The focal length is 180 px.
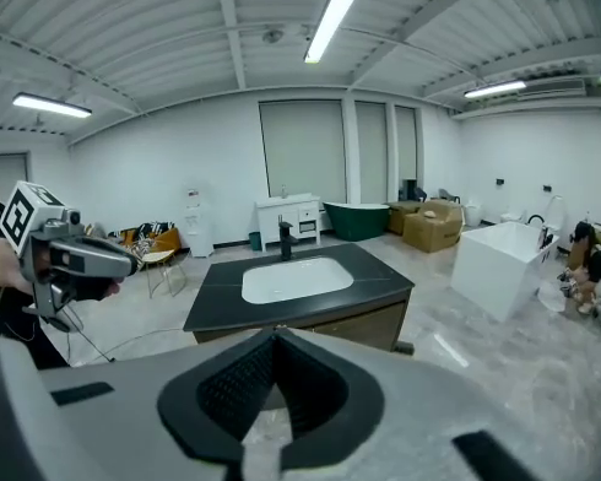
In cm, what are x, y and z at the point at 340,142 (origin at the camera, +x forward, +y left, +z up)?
(338.2, -81.9, 189.9)

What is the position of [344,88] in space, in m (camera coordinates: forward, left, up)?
(2.957, -0.925, 2.888)

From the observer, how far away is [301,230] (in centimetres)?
310.5

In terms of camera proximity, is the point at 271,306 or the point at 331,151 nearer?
the point at 271,306

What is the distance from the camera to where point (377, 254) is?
2675 millimetres

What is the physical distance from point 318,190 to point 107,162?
4.34 m

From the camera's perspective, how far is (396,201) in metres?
3.73

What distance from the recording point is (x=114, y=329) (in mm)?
1217

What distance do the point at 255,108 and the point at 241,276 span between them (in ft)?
10.54

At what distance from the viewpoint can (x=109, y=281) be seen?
165mm

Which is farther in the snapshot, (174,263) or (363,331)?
(174,263)

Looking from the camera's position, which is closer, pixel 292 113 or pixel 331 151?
pixel 292 113

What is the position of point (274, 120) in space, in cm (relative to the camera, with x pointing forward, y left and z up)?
(297.0, 42.8, 217.4)

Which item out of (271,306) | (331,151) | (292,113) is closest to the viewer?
(271,306)

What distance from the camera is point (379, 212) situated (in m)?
3.17

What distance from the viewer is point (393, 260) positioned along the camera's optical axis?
8.089 ft

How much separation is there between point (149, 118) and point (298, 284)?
3.95 metres

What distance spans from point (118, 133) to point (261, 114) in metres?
2.87

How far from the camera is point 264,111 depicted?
113.09 inches

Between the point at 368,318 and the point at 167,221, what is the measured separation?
144.45 inches

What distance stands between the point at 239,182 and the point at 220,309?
2.93m

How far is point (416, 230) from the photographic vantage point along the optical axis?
2716 millimetres

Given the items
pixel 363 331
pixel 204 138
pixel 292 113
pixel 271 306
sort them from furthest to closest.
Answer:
pixel 292 113
pixel 204 138
pixel 363 331
pixel 271 306
